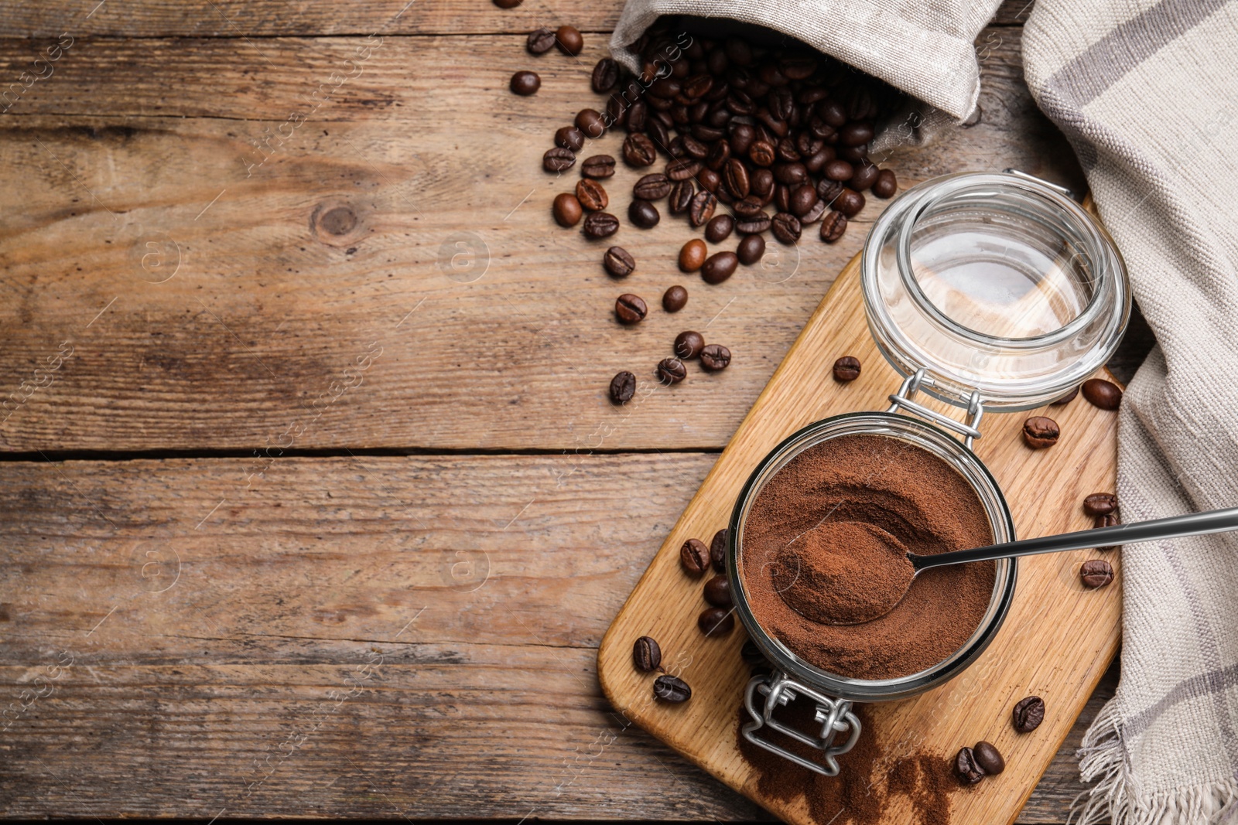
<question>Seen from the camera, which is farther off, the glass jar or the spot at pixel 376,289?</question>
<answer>the spot at pixel 376,289</answer>
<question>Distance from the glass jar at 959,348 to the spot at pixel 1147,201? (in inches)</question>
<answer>approx. 3.7 in</answer>
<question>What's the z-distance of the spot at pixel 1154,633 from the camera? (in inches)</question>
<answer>approx. 15.2 in</answer>
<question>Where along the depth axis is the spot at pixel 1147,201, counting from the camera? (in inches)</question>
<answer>approx. 15.7 in</answer>
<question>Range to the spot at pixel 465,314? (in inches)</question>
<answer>approx. 17.1 in</answer>
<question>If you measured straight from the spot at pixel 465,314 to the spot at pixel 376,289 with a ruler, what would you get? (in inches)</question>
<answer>approx. 1.4 in</answer>
